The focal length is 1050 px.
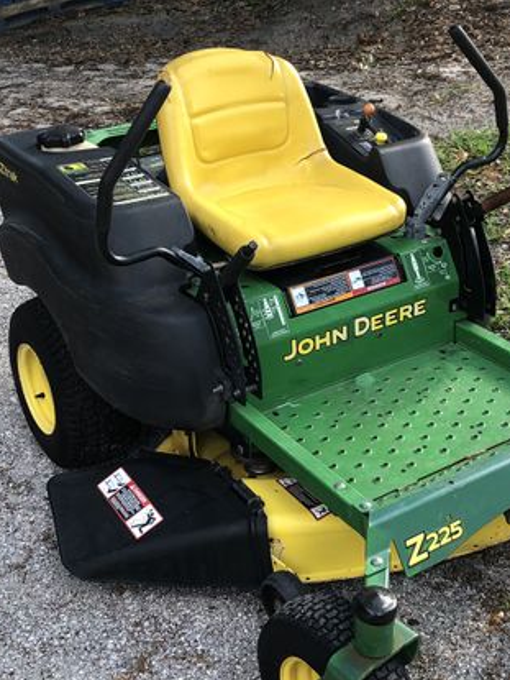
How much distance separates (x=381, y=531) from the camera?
233 cm

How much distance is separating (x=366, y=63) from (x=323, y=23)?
0.92 m

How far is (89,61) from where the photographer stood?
8.65 meters

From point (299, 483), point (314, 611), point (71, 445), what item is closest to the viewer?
point (314, 611)

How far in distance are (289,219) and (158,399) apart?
0.61 metres

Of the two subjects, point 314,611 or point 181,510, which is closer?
point 314,611

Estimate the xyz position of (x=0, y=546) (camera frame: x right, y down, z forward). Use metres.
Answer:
(-0.76, 0.62, 3.22)

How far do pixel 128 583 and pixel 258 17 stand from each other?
267 inches

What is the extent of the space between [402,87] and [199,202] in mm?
4241

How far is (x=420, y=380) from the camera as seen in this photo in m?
3.05

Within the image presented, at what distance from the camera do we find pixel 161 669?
2724 millimetres

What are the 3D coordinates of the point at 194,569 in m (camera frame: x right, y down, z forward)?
(-0.16, 0.61, 2.81)

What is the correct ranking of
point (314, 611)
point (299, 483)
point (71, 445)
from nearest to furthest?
point (314, 611) < point (299, 483) < point (71, 445)

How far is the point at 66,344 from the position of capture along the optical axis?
10.8ft

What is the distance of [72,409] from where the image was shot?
3326mm

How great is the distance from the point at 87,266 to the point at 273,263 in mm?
525

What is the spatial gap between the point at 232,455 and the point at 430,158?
1.12 metres

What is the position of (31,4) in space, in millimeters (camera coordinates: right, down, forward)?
(-2040, -3086, 9874)

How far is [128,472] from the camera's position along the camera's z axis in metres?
3.03

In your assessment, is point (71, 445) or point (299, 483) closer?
point (299, 483)

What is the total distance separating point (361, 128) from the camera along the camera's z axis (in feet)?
11.1

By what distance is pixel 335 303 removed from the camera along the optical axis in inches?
117

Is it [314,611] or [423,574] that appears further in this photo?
[423,574]
